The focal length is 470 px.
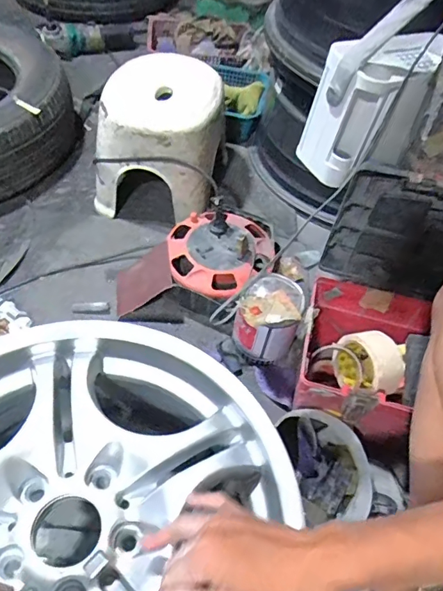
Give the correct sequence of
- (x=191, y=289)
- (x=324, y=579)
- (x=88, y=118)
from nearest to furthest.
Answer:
(x=324, y=579) → (x=191, y=289) → (x=88, y=118)

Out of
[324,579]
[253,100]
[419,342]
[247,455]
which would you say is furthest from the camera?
[253,100]

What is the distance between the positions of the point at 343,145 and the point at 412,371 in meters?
0.33

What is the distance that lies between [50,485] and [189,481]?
14.6cm

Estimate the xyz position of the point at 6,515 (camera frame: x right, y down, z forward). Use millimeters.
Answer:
(-218, 224, 477)

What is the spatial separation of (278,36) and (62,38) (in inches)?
27.76

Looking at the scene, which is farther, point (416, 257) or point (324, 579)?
point (416, 257)

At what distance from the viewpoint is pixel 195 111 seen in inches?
33.28

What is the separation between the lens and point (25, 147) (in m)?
0.92

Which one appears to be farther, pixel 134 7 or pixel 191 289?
pixel 134 7

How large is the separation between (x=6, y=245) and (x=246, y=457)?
0.65m

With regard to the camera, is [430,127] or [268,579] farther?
[430,127]

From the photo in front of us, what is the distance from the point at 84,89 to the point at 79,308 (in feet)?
2.20

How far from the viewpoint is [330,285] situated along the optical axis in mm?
730

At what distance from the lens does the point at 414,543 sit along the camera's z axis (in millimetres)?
313

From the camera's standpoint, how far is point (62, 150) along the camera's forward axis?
3.305 feet

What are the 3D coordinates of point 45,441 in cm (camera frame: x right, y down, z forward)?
(-19.2, 15.9, 51.1)

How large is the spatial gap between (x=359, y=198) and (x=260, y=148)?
19.30 inches

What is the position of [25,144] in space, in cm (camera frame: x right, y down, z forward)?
(-37.9, -29.3, 91.0)

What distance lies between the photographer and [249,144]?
111.8cm

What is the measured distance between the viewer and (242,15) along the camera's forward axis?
1.35 m

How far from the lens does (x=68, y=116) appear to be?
100.9 centimetres

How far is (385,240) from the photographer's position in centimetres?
68.0
